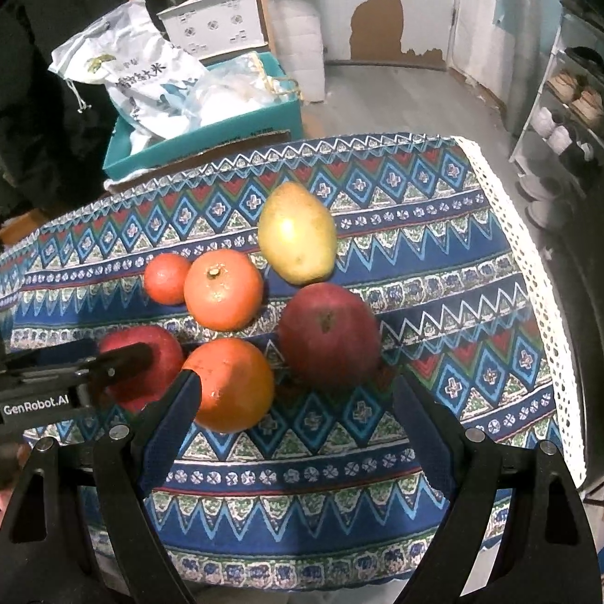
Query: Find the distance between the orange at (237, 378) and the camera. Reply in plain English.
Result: Estimated at 7 inches.
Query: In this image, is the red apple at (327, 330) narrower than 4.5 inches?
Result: Yes.
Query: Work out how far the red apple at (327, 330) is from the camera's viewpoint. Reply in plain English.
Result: Estimated at 7 inches.
